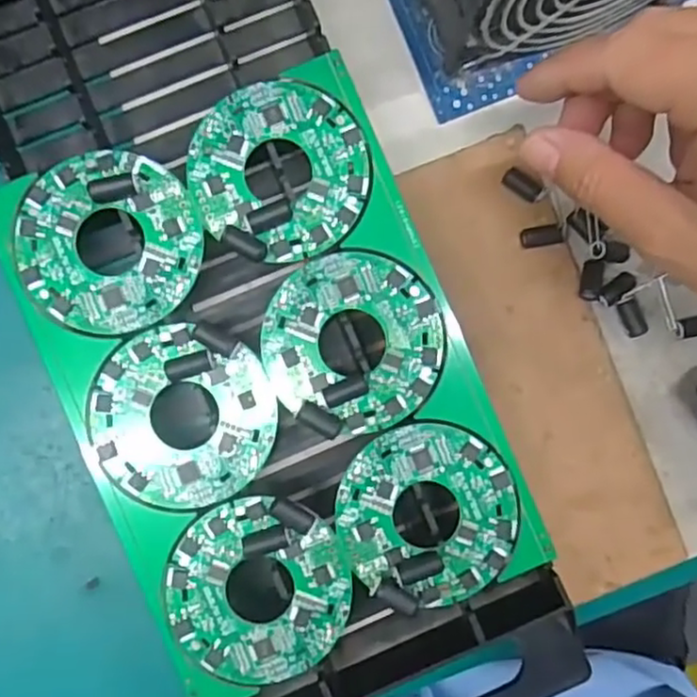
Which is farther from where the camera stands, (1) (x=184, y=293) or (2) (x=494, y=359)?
(2) (x=494, y=359)

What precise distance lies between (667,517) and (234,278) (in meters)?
0.217

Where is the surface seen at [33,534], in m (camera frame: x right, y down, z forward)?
(-0.134, 0.079, 0.284)

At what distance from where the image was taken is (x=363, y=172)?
257 millimetres

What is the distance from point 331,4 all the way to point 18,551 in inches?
10.68

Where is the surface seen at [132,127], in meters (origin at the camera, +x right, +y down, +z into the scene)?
(-0.093, -0.095, 0.288)

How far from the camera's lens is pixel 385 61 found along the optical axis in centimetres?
29.4

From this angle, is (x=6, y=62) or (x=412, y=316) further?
(x=6, y=62)

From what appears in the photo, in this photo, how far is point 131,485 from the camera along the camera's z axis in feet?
0.817

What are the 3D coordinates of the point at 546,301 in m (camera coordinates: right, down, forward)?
(0.087, -0.020, 0.292)

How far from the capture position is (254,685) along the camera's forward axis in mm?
251

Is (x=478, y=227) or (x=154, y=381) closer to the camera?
(x=154, y=381)

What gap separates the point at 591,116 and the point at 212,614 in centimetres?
23.6

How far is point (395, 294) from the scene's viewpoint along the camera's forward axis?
0.256 m

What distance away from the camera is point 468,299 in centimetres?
29.4

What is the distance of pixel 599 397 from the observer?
0.293 m

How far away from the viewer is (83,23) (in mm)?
285

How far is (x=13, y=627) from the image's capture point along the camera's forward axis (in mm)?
281

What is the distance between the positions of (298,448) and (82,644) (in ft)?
0.407

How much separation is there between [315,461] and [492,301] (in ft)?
0.342

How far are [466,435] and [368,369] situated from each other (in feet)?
0.149
